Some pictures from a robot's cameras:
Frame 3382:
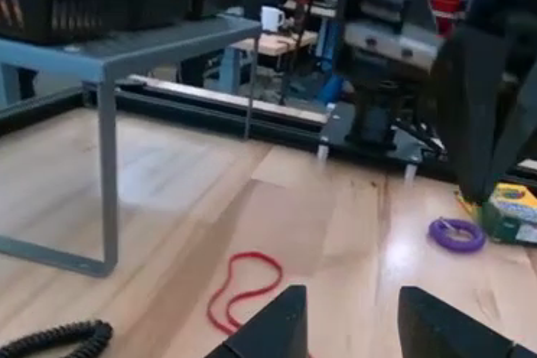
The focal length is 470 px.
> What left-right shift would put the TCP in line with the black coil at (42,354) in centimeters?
left by 14.8
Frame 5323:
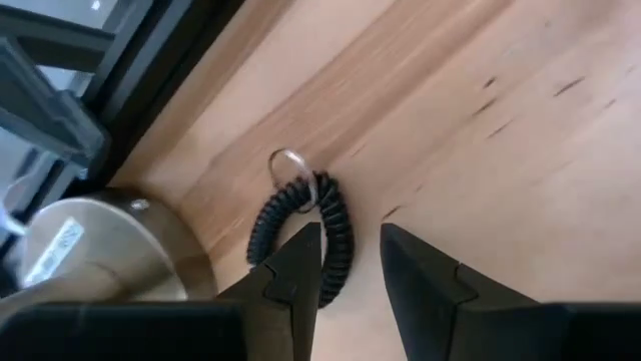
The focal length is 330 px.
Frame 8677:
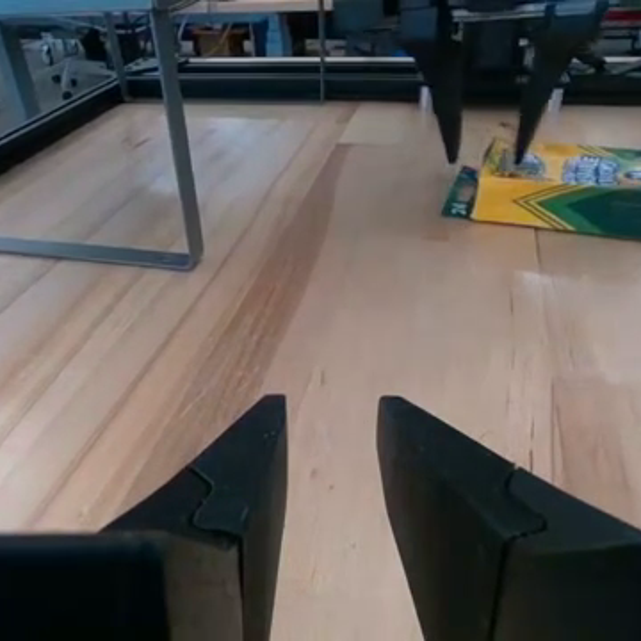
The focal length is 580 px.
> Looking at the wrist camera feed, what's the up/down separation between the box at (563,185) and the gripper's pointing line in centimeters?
up by 2.1
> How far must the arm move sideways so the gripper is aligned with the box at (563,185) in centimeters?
right by 14.0
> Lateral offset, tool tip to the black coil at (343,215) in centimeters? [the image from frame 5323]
left by 0.3
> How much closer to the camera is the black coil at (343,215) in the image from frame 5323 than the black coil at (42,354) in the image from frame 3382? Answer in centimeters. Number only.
12.4
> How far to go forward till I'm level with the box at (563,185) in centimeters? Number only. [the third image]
21.9
